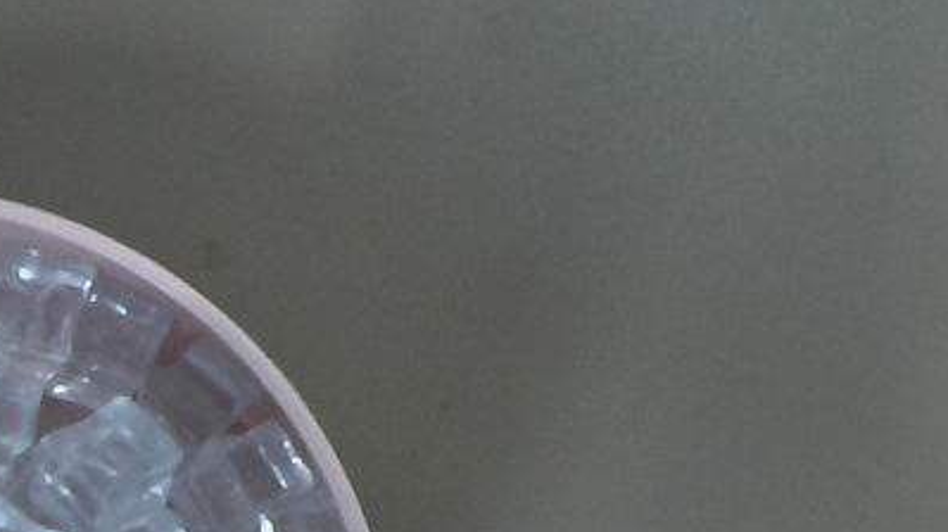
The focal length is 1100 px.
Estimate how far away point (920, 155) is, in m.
0.32
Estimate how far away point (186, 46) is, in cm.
31.5
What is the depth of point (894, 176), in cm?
31.7
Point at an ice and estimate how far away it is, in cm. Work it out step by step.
Location: (124, 328)
Opposite edges: (75, 334), (148, 368)
Span in pixels = √((148 − 75)² + (368 − 334)²) = 81 px
Real span ≈ 1.8 cm
Distance from the camera = focal length × real span ÷ span in pixels = 1100 × 1.8 ÷ 81 = 24.4 cm
